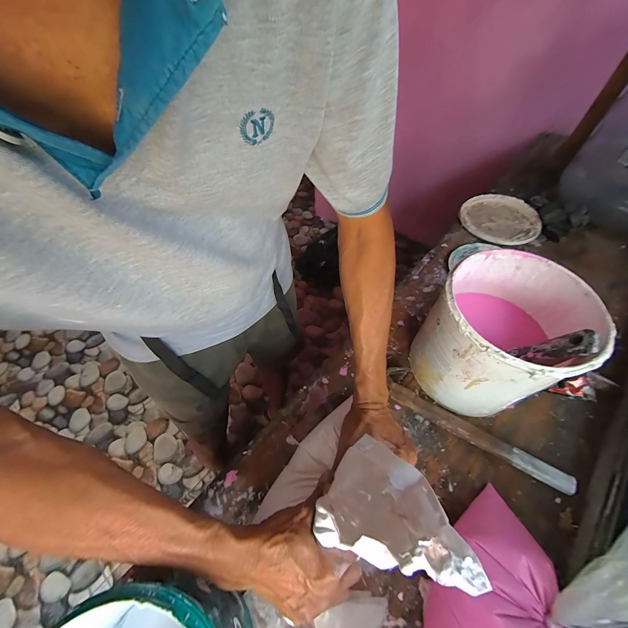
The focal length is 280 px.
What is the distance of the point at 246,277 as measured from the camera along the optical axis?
32.4 centimetres

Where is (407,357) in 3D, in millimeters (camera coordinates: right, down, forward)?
(166, 77, 497)

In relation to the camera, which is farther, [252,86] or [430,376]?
[430,376]

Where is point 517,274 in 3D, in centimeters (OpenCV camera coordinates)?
(29.8, -5.8, 41.0)

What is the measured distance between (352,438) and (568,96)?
1.094 metres

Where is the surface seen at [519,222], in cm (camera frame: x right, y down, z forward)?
(51.0, -22.7, 69.9)

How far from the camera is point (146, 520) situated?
0.758 ft

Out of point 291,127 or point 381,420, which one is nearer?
point 291,127

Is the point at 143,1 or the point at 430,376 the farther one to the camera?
the point at 430,376

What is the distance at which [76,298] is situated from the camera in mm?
206

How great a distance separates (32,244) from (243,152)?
147 millimetres

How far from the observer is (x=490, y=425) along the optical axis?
0.435m

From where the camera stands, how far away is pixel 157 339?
42.2cm

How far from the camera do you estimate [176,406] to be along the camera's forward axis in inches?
20.18

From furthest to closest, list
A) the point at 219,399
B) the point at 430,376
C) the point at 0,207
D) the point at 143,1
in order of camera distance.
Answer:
the point at 219,399, the point at 430,376, the point at 0,207, the point at 143,1

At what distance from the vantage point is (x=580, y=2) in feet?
2.361

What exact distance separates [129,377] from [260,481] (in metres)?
1.166

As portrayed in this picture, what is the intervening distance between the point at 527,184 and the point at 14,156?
1168mm

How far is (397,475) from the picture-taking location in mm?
243

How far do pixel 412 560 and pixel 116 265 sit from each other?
0.941 feet

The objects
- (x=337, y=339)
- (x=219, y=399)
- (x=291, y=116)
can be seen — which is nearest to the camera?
(x=291, y=116)

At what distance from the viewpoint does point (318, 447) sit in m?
0.351

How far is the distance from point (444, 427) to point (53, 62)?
0.516 meters
